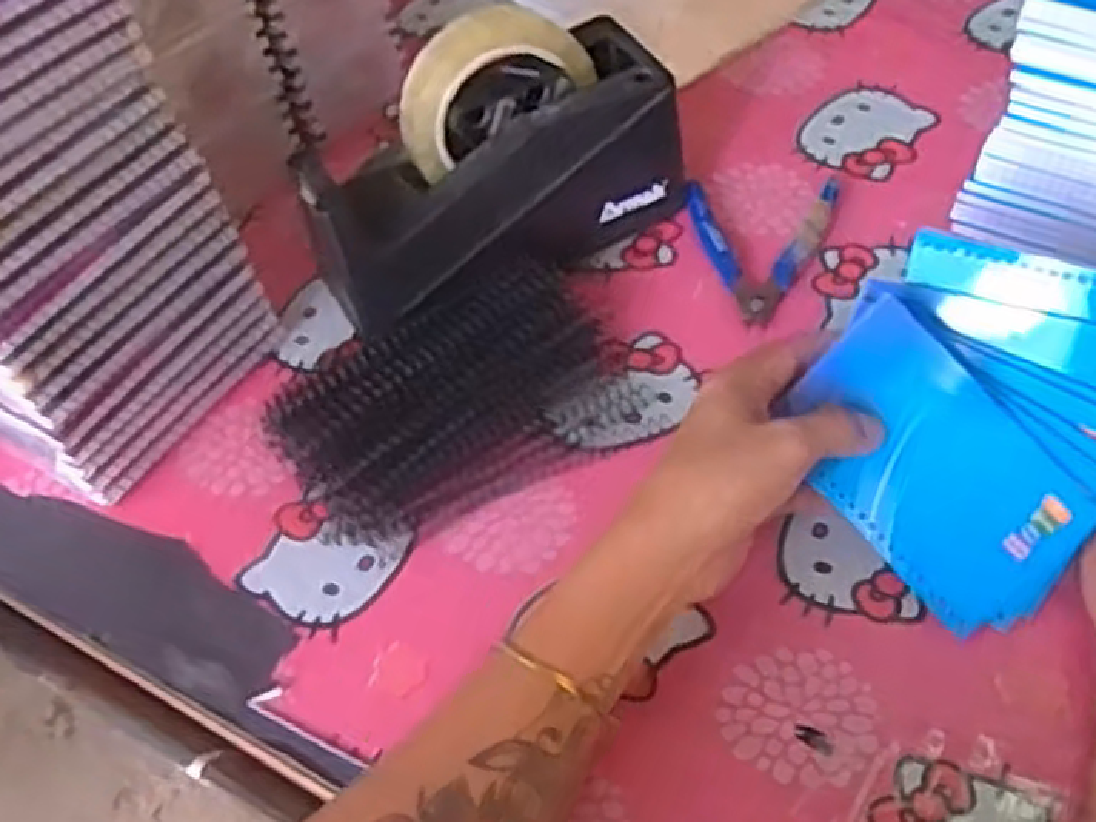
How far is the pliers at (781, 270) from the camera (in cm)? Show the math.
Edge pixels: (684, 210), (837, 210)
Actual size across the line of sight ~ 8.5 cm
Apparent size = 837 - 684 = 153 px
Focal length ~ 1130 px
Distance from the camera = focal length * actual size / apparent size = 1130 * 8.5 / 153 = 62.8 cm
